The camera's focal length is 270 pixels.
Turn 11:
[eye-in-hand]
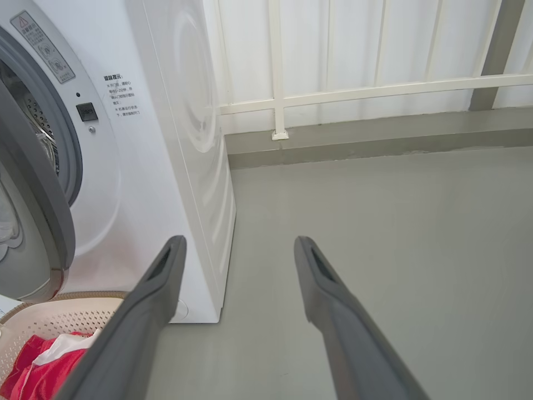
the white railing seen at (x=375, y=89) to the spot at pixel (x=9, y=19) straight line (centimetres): 126.4
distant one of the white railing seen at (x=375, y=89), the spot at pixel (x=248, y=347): white railing seen at (x=375, y=89)
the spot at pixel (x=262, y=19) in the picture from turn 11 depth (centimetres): 109.2
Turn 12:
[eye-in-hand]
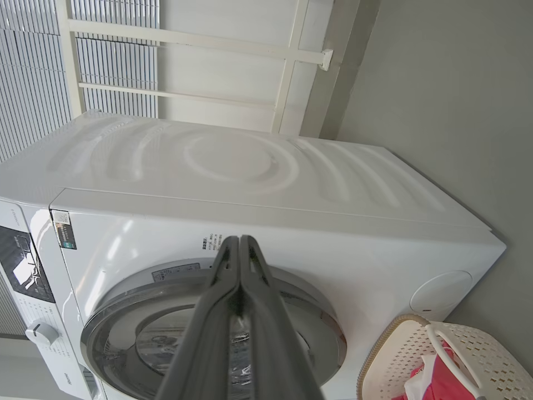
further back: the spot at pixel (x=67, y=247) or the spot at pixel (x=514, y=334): spot at pixel (x=514, y=334)
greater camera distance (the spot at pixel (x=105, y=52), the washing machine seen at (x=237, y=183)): spot at pixel (x=105, y=52)
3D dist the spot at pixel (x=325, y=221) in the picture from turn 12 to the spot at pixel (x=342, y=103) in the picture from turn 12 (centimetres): 82.1
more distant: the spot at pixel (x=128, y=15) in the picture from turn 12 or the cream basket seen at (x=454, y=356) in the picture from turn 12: spot at pixel (x=128, y=15) in the picture from turn 12
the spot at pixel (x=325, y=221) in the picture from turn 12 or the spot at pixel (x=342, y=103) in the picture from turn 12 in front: spot at pixel (x=325, y=221) in the picture from turn 12
